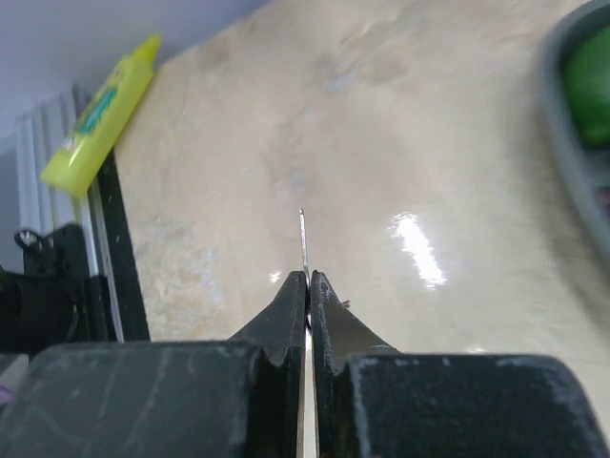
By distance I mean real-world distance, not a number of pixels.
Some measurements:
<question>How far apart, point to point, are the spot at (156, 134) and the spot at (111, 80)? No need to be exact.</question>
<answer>Just about 8 centimeters.</answer>
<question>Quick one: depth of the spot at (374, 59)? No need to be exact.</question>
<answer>Estimated at 36 centimeters.</answer>
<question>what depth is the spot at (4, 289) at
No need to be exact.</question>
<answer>I'd estimate 28 centimeters.</answer>
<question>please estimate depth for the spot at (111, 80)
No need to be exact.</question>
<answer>It's roughly 41 centimeters from the lens.</answer>
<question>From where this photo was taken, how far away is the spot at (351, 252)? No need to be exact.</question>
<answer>It's about 31 centimeters away.</answer>
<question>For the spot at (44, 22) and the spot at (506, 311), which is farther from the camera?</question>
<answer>That's the spot at (44, 22).</answer>
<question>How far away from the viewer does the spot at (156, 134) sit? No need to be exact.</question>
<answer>Looks like 41 centimeters.</answer>
